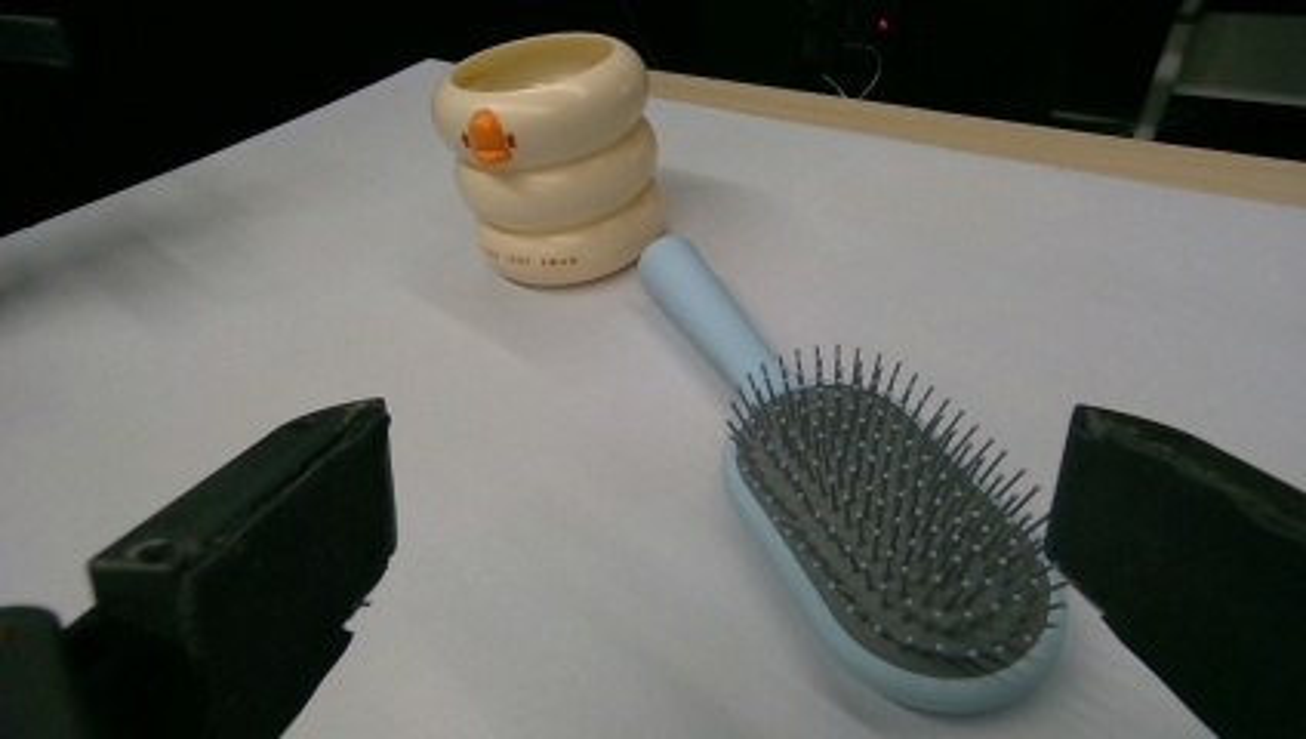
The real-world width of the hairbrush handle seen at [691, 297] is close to 2.5 cm.
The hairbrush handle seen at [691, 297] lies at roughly 28.8 cm from the camera.
